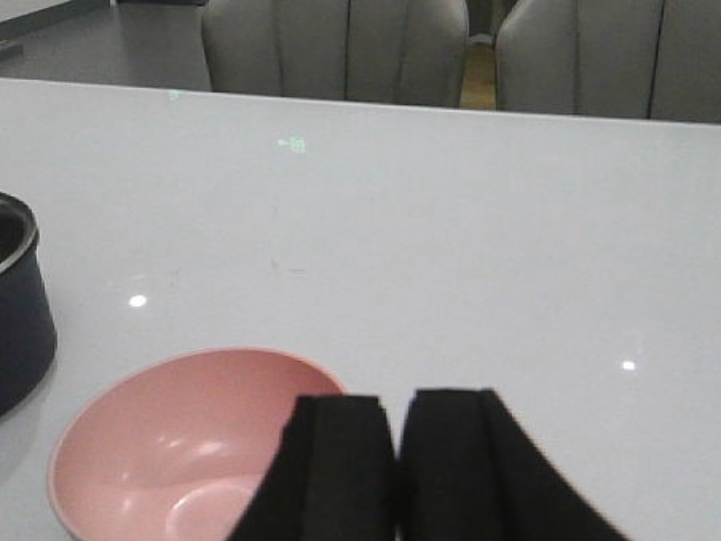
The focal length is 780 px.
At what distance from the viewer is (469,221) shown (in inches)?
26.11

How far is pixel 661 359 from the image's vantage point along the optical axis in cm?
48.8

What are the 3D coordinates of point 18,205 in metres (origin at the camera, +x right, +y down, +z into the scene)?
(-0.220, -0.042, 0.513)

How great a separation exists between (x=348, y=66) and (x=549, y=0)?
391 millimetres

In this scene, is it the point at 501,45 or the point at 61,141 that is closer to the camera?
the point at 61,141

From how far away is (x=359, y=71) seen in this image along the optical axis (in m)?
1.41

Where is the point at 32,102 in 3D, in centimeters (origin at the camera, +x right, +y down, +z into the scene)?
(-40.9, -20.9, 98.8)

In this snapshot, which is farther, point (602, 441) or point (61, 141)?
point (61, 141)

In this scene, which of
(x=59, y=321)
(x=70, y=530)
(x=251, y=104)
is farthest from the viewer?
(x=251, y=104)

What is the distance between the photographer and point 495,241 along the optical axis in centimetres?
63.1

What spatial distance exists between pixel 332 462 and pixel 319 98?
139.7 centimetres

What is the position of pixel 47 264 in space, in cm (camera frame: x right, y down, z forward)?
(-24.6, -0.5, 62.7)

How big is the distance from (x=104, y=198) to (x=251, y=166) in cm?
14.3

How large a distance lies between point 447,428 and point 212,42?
4.450ft

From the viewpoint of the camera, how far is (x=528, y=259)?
603 mm

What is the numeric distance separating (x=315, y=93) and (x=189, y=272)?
2.967 feet

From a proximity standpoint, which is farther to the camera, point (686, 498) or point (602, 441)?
point (602, 441)

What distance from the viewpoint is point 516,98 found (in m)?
1.22

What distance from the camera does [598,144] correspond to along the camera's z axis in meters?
0.80

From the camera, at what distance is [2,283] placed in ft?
1.41

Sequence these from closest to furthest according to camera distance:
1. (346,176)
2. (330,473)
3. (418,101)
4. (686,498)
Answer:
(330,473) < (686,498) < (346,176) < (418,101)

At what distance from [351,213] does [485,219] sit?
4.60 inches

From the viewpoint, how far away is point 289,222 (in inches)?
26.53
